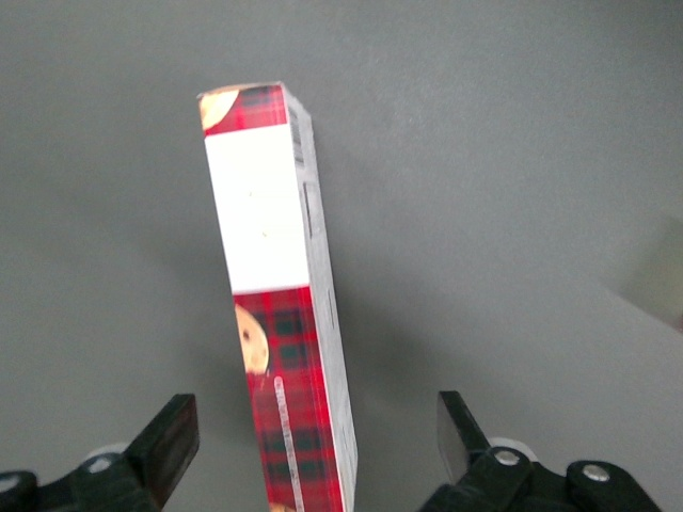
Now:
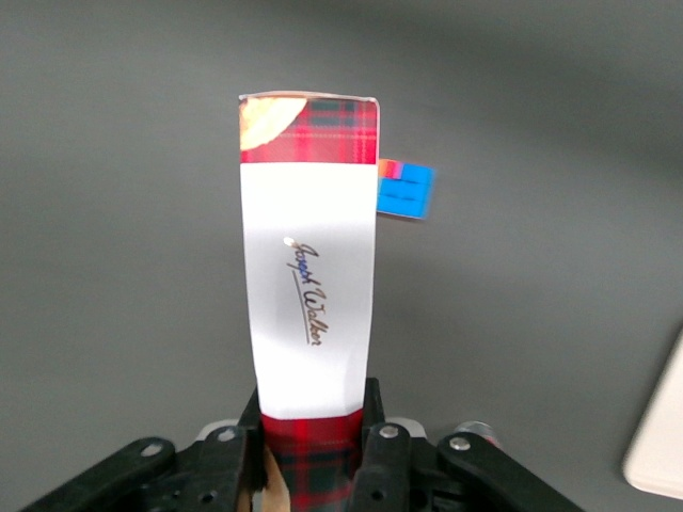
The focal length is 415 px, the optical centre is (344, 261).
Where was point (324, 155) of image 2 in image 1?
moved
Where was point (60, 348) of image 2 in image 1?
[25, 342]
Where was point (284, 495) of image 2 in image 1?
moved
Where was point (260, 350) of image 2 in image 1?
moved
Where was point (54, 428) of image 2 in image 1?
out of view
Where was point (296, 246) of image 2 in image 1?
moved
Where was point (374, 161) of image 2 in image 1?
moved
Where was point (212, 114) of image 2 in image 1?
[456, 50]
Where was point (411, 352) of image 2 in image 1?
out of view
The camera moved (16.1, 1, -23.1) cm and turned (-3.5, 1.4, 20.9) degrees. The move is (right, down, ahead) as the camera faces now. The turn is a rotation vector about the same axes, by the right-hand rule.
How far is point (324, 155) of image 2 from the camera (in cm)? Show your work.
In image 1: it moved, so can't triangulate
Depth by eye ≈ 10.3 cm
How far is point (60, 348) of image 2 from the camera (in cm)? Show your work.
In image 1: (25, 342)
Lens distortion: small
Without the rotation = (25, 342) rotated by (3.5, -1.4, -20.9) degrees = (61, 427)
Disparity in y = 427 - 348 = 79 px
Pixels from centre = 427 - 261 = 166 px
Depth = (focal length · move down - pixels from centre · move ahead) / disparity = (415 · 1 - 166 · (-23.1)) / 79 = (415 - (-3834.6)) / 79 = 4249.6 / 79 = 53.8 cm
